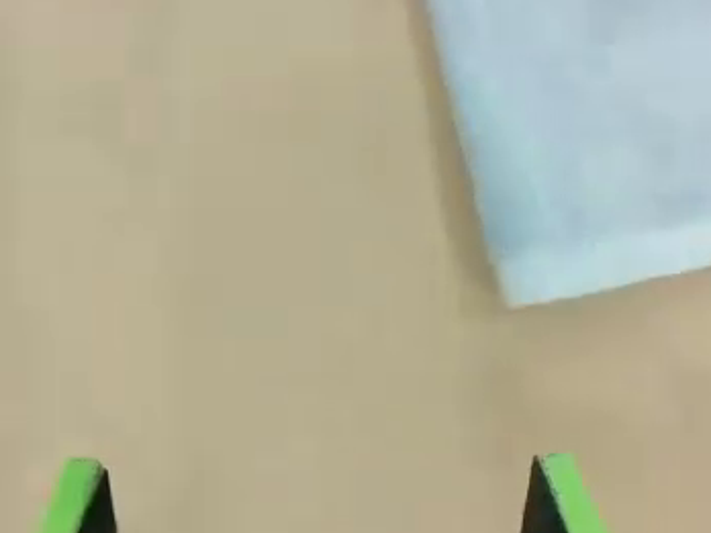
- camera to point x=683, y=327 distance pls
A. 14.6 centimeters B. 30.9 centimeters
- B
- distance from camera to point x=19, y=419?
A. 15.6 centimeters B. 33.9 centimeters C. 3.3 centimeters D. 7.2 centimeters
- B
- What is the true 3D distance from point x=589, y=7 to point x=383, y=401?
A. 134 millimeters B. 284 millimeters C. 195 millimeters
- C
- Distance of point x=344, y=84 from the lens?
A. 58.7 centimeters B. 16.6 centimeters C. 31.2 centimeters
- C
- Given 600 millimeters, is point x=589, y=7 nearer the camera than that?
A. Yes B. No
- A
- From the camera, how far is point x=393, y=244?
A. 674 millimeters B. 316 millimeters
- B
